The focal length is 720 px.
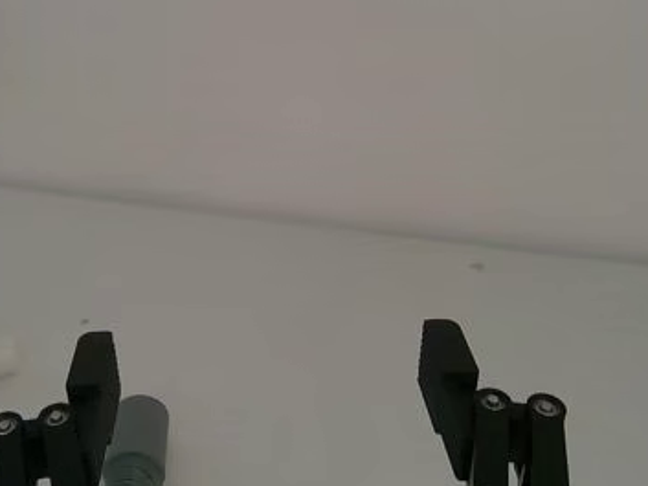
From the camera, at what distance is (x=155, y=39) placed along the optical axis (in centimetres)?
58.2

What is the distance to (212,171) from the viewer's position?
2.133ft

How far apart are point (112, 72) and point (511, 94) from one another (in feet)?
1.091

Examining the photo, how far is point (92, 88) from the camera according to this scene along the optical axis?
24.07 inches

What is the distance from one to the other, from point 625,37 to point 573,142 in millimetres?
90

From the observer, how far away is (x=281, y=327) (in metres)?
0.486

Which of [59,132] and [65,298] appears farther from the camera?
[59,132]

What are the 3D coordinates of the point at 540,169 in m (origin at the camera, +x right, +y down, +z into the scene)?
(0.179, -0.062, 0.623)

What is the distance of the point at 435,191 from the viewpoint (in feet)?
2.104

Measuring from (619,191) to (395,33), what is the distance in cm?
23.4

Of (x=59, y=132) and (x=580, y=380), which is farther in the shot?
(x=59, y=132)

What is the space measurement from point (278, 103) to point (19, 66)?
233 millimetres

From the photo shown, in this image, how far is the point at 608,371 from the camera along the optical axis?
0.495 metres

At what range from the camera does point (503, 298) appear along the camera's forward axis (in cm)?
54.8

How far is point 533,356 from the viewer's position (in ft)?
1.632

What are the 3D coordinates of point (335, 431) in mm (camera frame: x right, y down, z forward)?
(5, 107, 419)

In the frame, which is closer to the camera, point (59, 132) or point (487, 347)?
point (487, 347)

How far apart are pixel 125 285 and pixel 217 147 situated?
6.95 inches

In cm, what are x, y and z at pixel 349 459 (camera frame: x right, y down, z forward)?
(1.3, 11.8, 40.5)

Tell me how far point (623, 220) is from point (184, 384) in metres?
0.416

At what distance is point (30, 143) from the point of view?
64.7cm
